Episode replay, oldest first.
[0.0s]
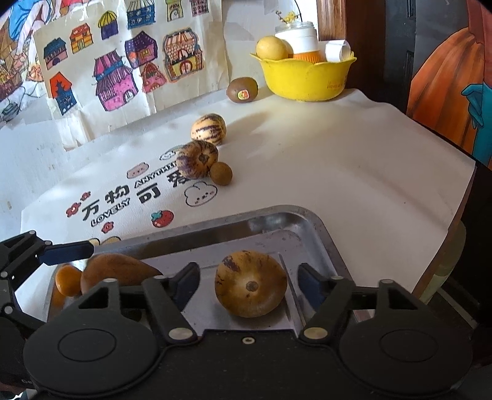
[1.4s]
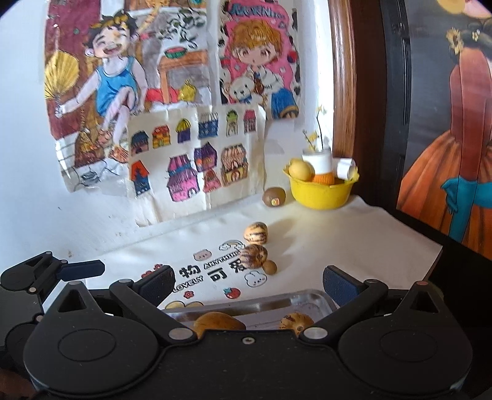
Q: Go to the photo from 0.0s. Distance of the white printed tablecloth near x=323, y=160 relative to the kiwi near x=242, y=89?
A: The distance separating the kiwi near x=242, y=89 and the white printed tablecloth near x=323, y=160 is roughly 246 mm.
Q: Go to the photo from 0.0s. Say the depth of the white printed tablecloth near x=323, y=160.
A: The white printed tablecloth near x=323, y=160 appears at a camera distance of 285 mm.
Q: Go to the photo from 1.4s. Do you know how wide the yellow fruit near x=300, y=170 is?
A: To grasp the yellow fruit near x=300, y=170, the gripper must open about 66 mm.
